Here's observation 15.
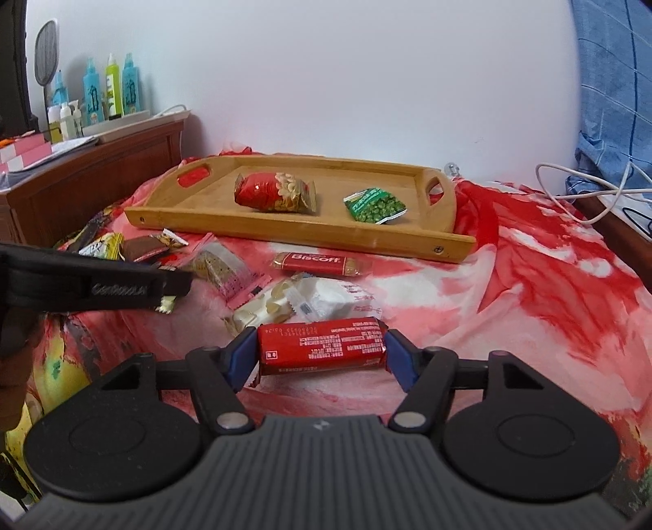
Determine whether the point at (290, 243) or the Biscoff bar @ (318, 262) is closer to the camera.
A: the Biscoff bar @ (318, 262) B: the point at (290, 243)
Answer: A
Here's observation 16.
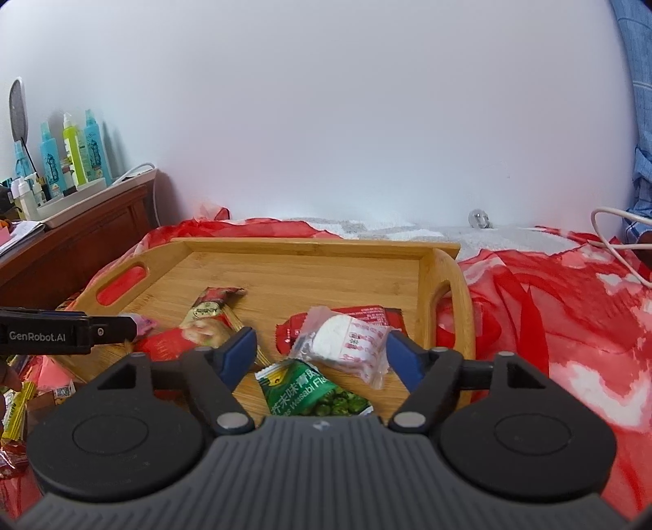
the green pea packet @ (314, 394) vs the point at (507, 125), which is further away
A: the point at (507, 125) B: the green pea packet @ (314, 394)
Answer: A
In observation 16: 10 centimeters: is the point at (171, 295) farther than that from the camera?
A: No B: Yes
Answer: B
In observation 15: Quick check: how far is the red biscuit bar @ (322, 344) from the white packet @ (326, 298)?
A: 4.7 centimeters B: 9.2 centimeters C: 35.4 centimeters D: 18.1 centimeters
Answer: A
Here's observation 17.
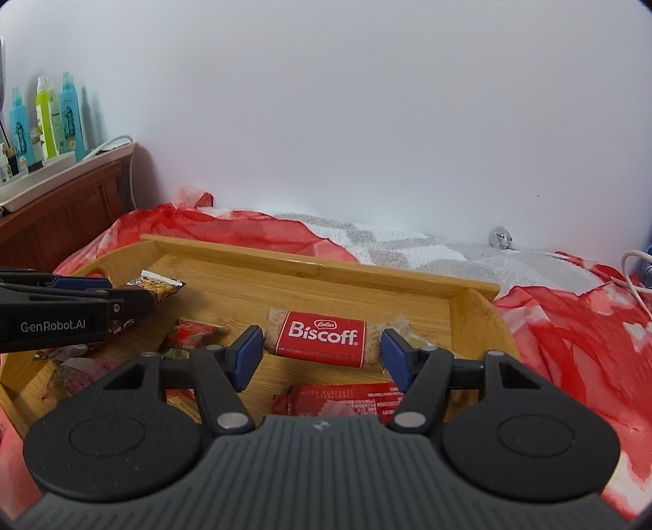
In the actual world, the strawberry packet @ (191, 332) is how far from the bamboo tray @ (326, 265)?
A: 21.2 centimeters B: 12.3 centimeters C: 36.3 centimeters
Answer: B
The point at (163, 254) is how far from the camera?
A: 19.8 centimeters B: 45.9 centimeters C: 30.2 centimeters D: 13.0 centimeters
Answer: C
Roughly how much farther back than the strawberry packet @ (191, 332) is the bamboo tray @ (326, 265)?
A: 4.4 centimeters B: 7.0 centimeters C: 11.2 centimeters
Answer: B
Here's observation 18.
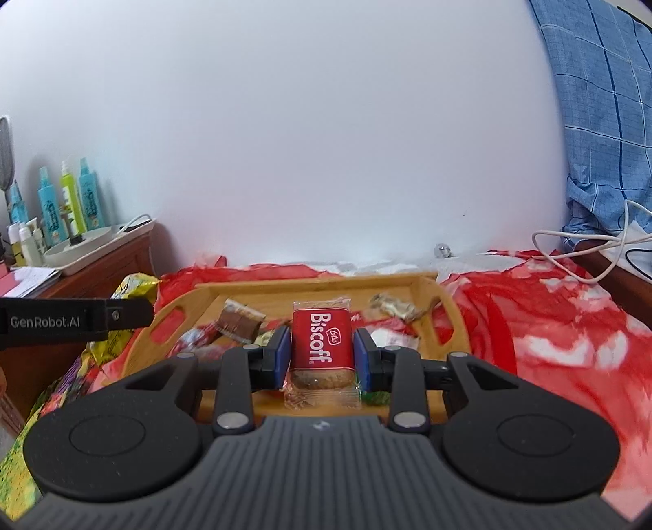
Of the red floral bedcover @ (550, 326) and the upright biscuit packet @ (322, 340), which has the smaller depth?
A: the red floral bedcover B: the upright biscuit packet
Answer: B
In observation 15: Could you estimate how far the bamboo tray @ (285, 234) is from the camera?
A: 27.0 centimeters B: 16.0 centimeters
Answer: A
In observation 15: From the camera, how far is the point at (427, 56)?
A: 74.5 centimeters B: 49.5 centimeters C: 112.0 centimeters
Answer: B
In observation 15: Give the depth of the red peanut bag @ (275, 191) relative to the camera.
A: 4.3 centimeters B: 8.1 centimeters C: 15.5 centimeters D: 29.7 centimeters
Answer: D
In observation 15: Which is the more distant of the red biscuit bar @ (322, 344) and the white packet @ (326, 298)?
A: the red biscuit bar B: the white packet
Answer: B
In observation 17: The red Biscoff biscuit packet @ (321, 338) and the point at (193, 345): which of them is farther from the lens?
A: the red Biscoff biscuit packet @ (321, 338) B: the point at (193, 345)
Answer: B
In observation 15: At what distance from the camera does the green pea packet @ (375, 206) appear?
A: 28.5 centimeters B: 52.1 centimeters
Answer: A
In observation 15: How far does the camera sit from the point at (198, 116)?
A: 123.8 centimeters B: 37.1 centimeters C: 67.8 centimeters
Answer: C
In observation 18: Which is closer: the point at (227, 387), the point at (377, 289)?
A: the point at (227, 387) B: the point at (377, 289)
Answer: A
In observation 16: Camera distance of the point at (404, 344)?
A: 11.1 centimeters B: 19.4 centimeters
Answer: A
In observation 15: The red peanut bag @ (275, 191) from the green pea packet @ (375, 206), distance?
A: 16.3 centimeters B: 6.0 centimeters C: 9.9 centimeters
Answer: C
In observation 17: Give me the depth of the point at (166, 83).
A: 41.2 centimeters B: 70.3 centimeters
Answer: A
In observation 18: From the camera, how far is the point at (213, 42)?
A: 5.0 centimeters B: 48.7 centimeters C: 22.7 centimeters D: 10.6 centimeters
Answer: B
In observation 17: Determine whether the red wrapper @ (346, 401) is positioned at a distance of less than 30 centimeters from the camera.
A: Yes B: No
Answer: A
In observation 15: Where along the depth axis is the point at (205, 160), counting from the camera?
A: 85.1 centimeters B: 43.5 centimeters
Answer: B
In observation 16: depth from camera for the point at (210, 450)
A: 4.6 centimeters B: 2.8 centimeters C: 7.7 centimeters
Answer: A
